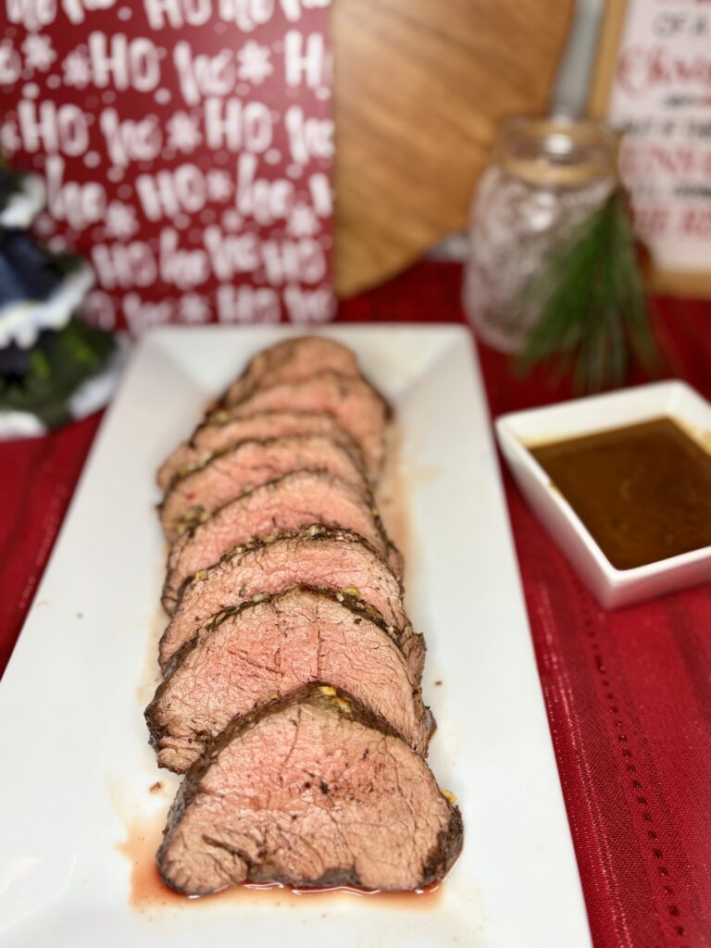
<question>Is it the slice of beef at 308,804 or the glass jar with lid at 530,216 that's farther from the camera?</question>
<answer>The glass jar with lid</answer>
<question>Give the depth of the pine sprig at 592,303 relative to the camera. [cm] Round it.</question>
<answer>Approx. 63 centimeters</answer>
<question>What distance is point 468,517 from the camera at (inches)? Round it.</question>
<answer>Approx. 22 inches</answer>
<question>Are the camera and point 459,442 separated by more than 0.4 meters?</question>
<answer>Yes</answer>
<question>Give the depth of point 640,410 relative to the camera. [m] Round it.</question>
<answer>Approx. 0.59 meters</answer>
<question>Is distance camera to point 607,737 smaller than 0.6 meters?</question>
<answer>Yes</answer>
